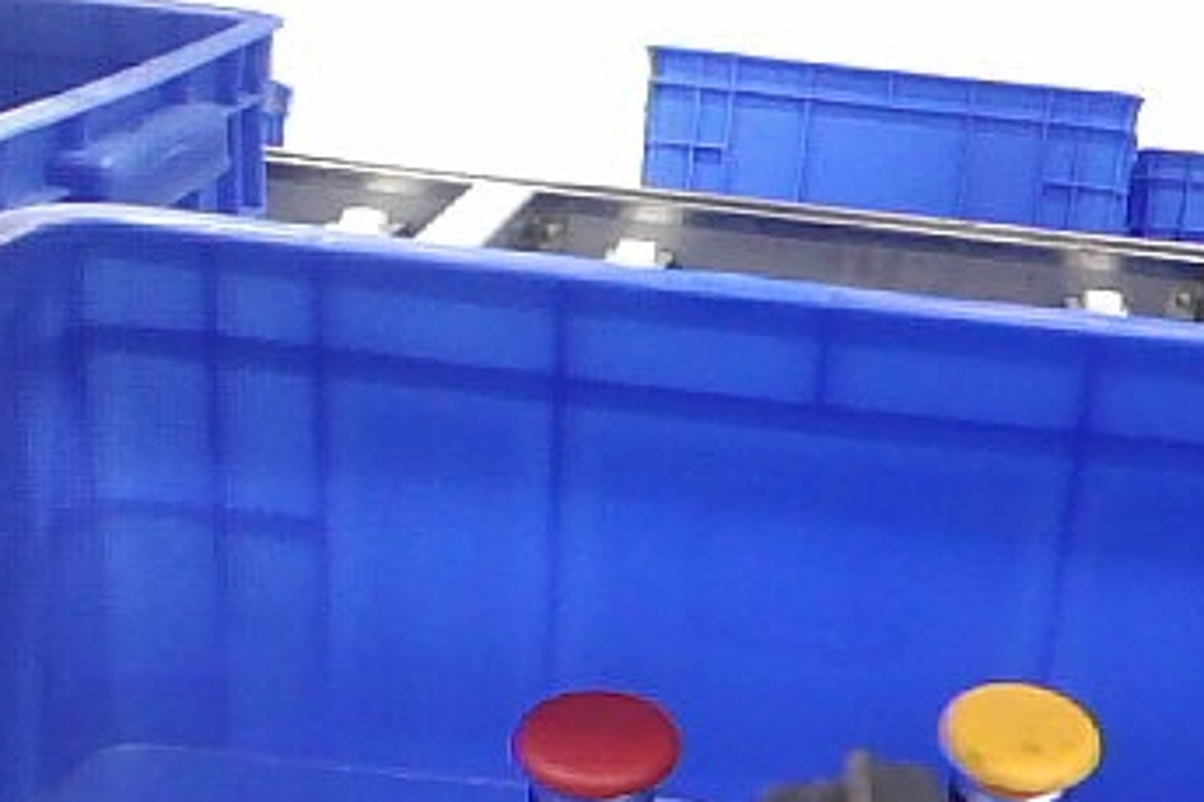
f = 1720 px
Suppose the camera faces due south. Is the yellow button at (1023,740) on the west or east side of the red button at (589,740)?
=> West.
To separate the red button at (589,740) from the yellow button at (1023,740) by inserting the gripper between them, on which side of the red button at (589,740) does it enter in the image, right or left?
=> Right.
